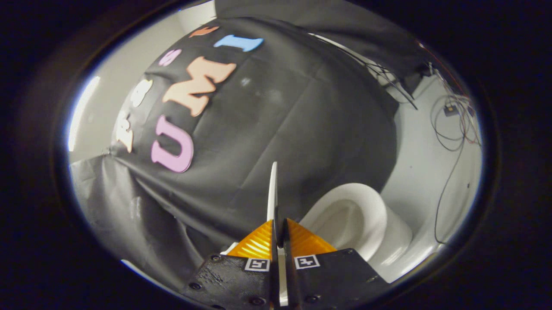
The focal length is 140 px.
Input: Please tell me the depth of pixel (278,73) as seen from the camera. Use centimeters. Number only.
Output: 46.5
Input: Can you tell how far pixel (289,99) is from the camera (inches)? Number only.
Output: 18.8
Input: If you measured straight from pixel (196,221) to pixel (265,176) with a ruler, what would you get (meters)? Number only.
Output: 0.466
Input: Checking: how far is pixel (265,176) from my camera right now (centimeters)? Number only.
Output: 52.8
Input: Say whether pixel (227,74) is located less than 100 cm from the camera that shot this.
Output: Yes.
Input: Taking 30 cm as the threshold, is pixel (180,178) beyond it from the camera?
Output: Yes.
